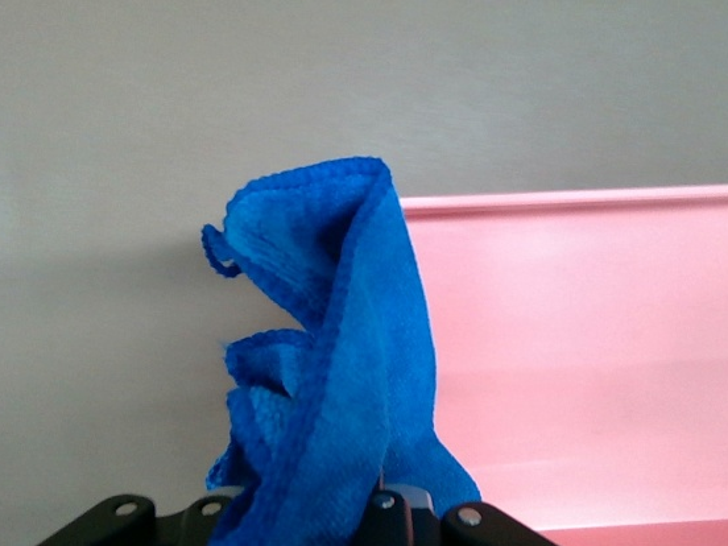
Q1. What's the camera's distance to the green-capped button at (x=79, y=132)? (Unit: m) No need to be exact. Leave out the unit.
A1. green-capped button not found

Q2. Where along the depth axis is the bin at (x=603, y=340), counting from the camera? (Unit: m) No need to be exact. Leave out the unit.
A2. 0.32

